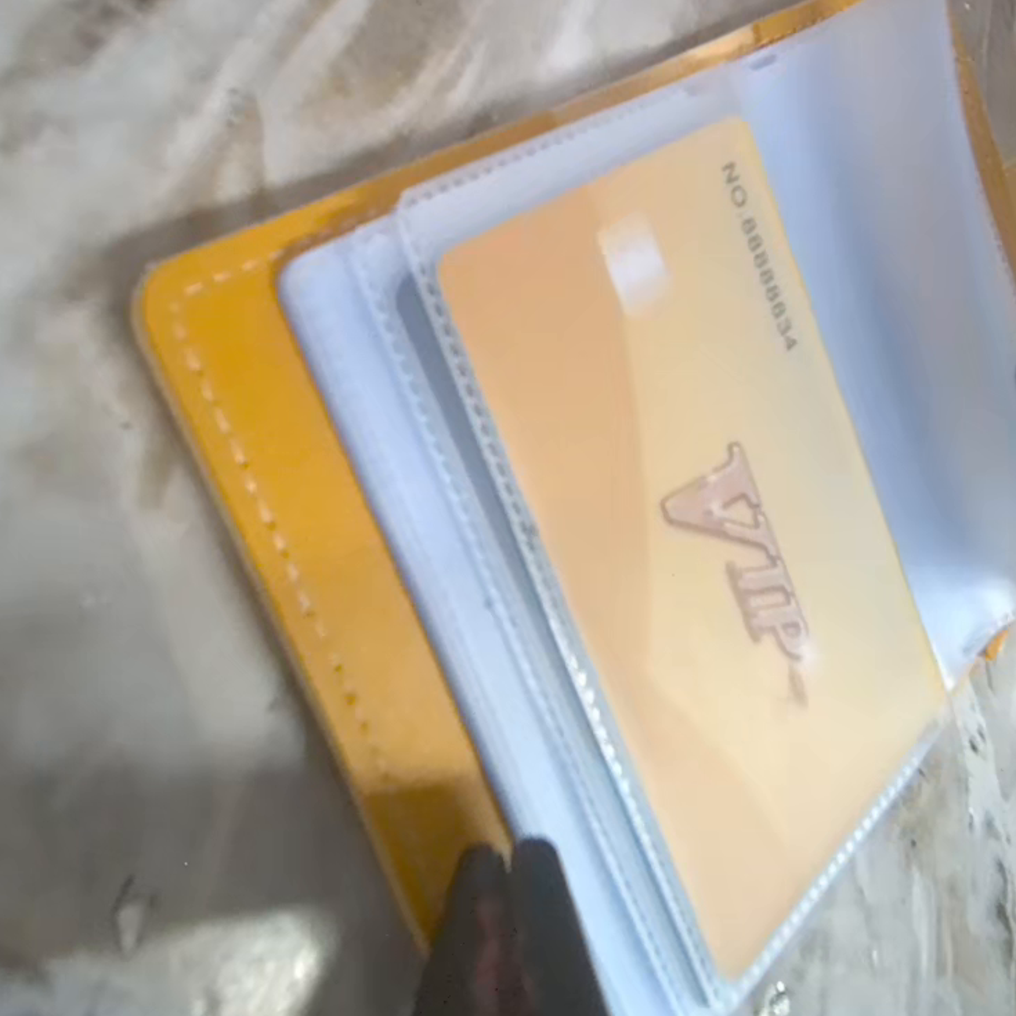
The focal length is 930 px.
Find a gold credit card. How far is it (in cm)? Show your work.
Location: (626, 306)
Opposite edges: (584, 184), (844, 841)
Size in pixels = √((844 - 584)² + (841 - 184)²) = 707 px
Actual size ≈ 8.7 cm
Depth = focal length × actual size / size in pixels = 930 × 8.7 / 707 = 11.4 cm
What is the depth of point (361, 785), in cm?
9.2
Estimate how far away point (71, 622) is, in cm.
8.2
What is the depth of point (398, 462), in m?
0.094
